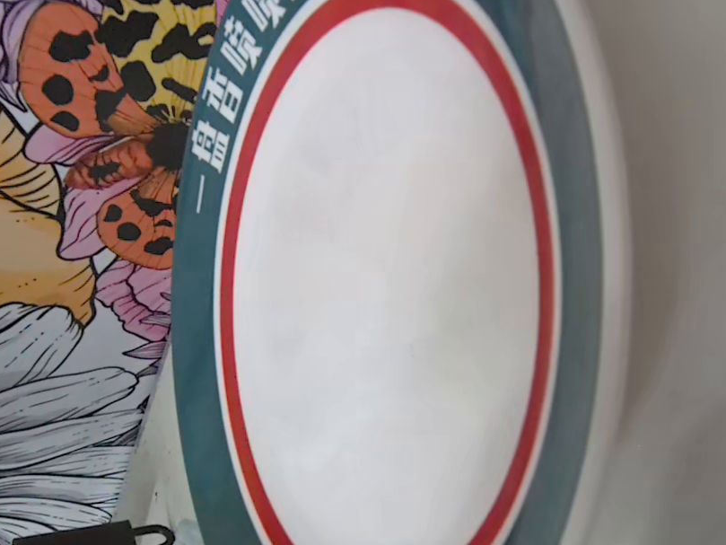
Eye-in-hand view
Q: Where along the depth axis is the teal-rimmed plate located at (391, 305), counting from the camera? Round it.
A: 16 cm.
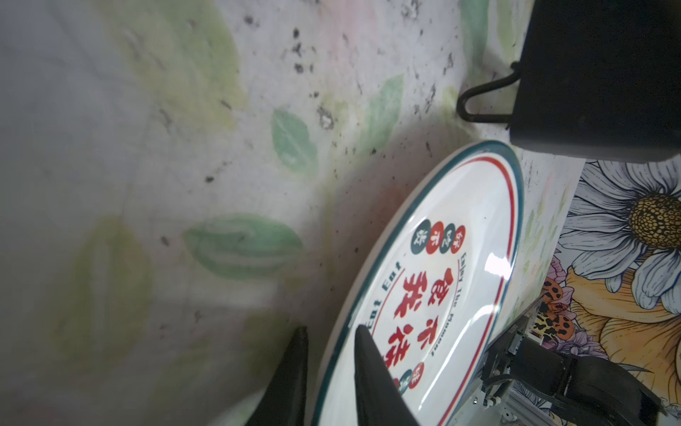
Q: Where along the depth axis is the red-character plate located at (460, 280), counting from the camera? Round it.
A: 17 cm.
